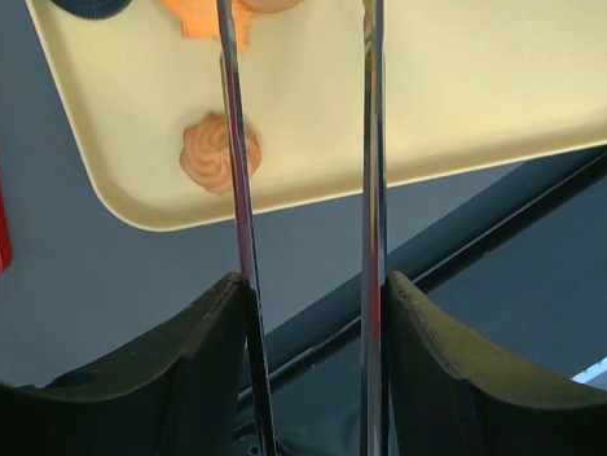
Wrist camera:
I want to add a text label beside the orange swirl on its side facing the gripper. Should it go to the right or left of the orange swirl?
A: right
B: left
A

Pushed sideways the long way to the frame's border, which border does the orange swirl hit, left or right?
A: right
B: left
A

